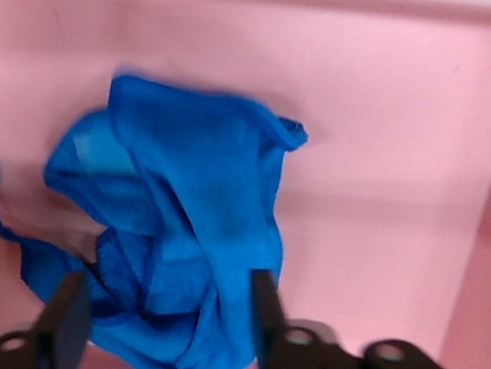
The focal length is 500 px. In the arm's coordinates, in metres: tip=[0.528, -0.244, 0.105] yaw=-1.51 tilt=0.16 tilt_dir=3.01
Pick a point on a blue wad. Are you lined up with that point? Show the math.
Blue wad: pixel (172, 227)
Going straight down, the gripper lands at: (180, 204)
Gap right in the image ≈ -0.004 m
Gap up in the image ≈ -0.018 m
Image right, in the arm's axes = (cos(yaw), sin(yaw)) = (cos(-1.51), sin(-1.51)) = (0.061, -0.998)
Image up, in the arm's axes = (-sin(yaw), cos(yaw)) = (0.998, 0.061)
Move = gap right · image right + gap up · image up = -0.004 · (0.061, -0.998) + (-0.018) · (0.998, 0.061) = (-0.018, 0.003) m
New position = tip + move = (0.528, -0.244) + (-0.018, 0.003) = (0.510, -0.241) m
Distance to move = √((-0.018)² + 0.003²) = 0.018 m
Lined up (within 0.02 m)? 0.018 < 0.02, so yes
